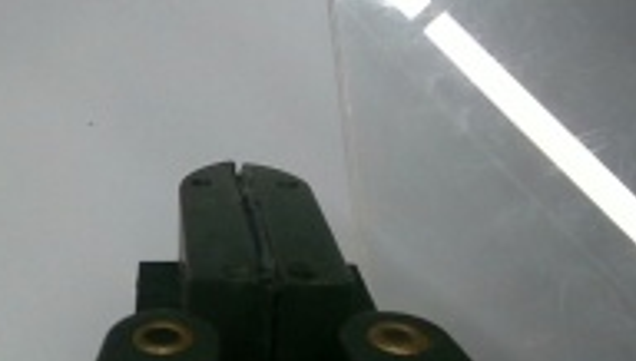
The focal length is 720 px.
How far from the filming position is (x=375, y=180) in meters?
0.16

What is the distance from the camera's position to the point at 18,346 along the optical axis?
0.14m

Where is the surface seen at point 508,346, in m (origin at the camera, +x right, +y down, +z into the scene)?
(0.034, 0.030, 0.140)

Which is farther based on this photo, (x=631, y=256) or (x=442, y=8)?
(x=442, y=8)

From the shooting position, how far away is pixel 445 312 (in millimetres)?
143

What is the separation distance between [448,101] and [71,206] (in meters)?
0.09

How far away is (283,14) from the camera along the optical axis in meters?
0.18

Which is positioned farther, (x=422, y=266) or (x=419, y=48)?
(x=419, y=48)

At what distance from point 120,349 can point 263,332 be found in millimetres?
17

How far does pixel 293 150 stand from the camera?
6.43 inches

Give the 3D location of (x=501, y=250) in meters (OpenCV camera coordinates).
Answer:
(0.034, 0.013, 0.149)

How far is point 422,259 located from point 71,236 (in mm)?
76

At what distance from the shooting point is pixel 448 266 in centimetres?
14.8

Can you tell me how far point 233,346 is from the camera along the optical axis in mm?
78

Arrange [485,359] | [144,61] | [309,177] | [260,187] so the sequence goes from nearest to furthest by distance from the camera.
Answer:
[260,187]
[485,359]
[309,177]
[144,61]

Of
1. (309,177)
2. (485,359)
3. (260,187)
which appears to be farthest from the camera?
(309,177)

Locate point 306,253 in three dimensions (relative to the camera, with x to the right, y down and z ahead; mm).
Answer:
(-2, 8, 85)

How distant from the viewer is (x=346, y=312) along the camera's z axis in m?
0.08

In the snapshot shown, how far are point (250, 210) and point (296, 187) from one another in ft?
0.04

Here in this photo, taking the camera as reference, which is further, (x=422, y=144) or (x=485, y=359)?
(x=422, y=144)

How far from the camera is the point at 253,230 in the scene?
9.0cm

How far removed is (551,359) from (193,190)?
76 millimetres

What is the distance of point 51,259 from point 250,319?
9.2cm
